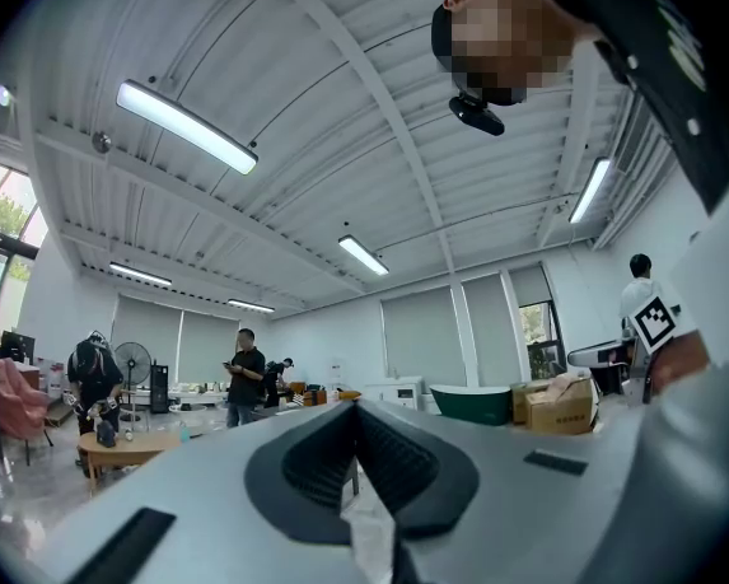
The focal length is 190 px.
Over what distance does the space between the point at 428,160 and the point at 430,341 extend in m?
3.046

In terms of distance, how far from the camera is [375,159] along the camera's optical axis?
1588 mm

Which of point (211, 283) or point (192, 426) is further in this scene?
point (211, 283)

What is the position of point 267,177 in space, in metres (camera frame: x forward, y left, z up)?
(1.586, 0.909, 1.121)

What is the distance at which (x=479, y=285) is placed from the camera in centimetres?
341.8

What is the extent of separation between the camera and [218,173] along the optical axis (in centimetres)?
139.2

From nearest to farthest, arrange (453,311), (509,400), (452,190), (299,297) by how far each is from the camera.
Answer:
(452,190) < (509,400) < (453,311) < (299,297)

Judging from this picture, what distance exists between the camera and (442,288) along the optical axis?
3.771m

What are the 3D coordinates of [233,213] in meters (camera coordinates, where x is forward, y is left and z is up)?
(1.801, 1.436, 0.905)

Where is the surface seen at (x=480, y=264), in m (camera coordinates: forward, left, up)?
(3.203, -2.077, 0.521)

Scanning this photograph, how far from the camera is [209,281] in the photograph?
2.985 meters

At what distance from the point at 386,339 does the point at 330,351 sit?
1439 millimetres

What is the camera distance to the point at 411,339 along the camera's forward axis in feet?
12.405

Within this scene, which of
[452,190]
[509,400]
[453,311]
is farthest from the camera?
[453,311]

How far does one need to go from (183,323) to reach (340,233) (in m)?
4.675

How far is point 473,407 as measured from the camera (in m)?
2.298

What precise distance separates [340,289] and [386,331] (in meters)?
1.425

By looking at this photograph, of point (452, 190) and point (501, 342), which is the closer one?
point (452, 190)

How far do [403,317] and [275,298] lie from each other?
117.67 inches

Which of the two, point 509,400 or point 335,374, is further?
point 335,374

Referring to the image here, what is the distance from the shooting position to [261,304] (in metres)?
4.367

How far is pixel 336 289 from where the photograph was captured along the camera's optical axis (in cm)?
441.2

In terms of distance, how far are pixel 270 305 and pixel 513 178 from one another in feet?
17.171
